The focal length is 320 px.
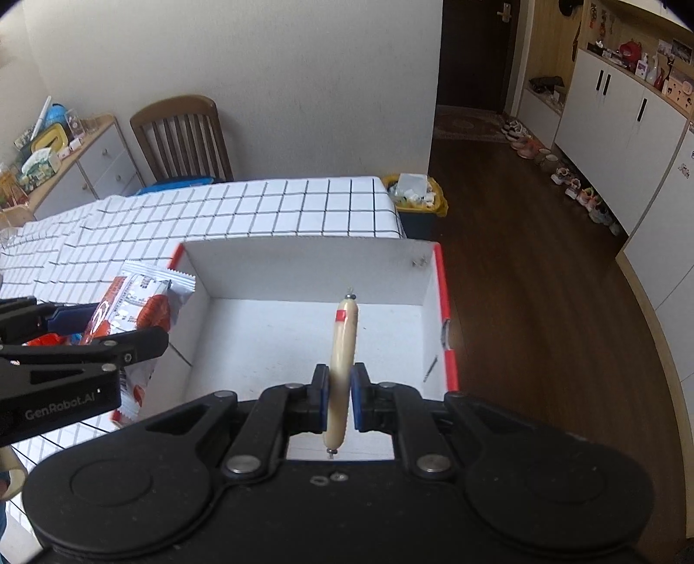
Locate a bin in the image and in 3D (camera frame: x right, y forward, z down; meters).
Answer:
[416, 195], at (0.289, 1.181, -0.385)

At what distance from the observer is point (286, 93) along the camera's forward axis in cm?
95.5

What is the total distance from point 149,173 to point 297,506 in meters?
1.508

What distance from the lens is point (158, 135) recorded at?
1012mm

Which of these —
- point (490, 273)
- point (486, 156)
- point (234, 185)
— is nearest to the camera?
point (234, 185)

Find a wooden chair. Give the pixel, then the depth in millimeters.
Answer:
(182, 139), 1035 millimeters

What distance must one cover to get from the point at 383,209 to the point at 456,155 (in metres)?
1.763

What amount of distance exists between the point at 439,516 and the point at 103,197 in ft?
4.376

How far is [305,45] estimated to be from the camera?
0.812 m

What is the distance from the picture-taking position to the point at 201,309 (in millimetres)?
365

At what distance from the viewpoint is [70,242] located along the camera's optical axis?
0.494 m

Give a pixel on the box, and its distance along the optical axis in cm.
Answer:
[304, 260], 32.9 cm

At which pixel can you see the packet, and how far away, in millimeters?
(139, 304), 157 millimeters

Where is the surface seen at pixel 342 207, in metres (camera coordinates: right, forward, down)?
(0.002, 0.486, -0.137)

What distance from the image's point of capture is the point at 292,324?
36.7 cm

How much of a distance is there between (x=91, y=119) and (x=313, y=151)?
3.175 ft

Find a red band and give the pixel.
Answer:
[340, 315]

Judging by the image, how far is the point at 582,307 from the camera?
3.837 feet

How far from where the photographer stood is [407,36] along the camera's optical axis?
780 mm

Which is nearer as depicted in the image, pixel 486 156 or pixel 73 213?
pixel 73 213

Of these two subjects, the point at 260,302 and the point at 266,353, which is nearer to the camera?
the point at 266,353

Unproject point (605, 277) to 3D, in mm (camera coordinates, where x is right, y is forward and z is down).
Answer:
(1366, 1254, -98)
